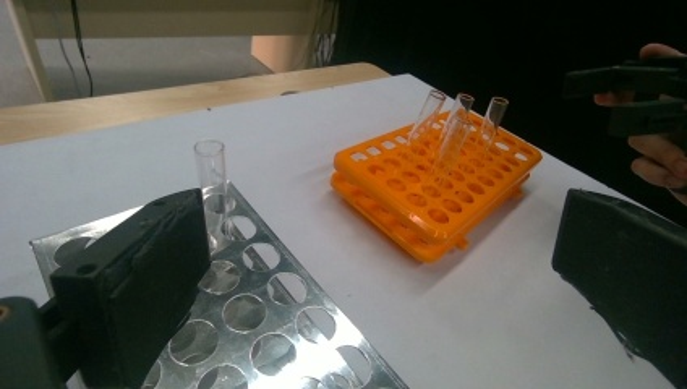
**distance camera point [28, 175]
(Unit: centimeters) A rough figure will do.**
28 cm.

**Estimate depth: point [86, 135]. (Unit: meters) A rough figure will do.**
0.33 m.

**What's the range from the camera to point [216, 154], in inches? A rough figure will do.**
7 in.

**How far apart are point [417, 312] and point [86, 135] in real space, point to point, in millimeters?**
342 mm.

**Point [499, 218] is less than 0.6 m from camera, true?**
Yes.

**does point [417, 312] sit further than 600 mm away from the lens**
No.

